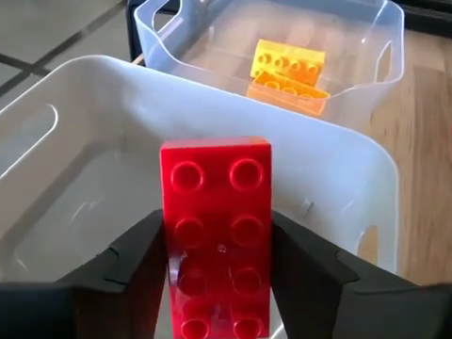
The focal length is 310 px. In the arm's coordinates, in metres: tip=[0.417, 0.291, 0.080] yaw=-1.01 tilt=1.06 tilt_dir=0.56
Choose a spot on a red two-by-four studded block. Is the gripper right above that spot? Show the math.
Red two-by-four studded block: at (217, 189)
Where the gripper would land: (218, 225)
Gap right in the image ≈ -0.002 m
Gap up in the image ≈ -0.003 m
Image right, in the arm's axes = (cos(yaw), sin(yaw)) = (cos(-1.01), sin(-1.01)) = (0.532, -0.847)
Image up, in the arm's axes = (-sin(yaw), cos(yaw)) = (0.847, 0.532)
Move = gap right · image right + gap up · image up = -0.002 · (0.532, -0.847) + (-0.003) · (0.847, 0.532) = (-0.004, 0.000) m
New position = tip + move = (0.417, 0.291) + (-0.004, 0.000) = (0.413, 0.291) m
Distance to move = √((-0.004)² + 0.000²) = 0.004 m
Lined up (within 0.02 m)? 0.004 < 0.02, so yes
